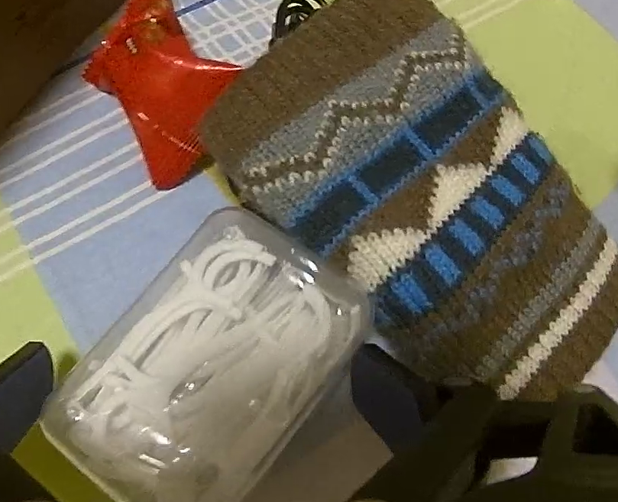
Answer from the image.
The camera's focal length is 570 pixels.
What's the depth of the point at column 347, row 471 in this frame? (Unit: cm)
16.2

What's the as-the-crow-flies distance from the point at column 89, row 284 to the point at column 251, row 288? (Unit: cm)
5.8

I'm wondering how far the point at column 347, row 471 is from the point at column 479, row 7. (Unit: cm)
21.6

please estimate depth for the point at column 105, row 318
(Unit: cm)
17.1

Please report the distance between the lens and the point at column 88, row 262. (Unit: cm)
17.8

The point at column 479, row 7 vs the point at column 535, row 484: is the first one farther from the camera? Reply YES or NO.
YES.

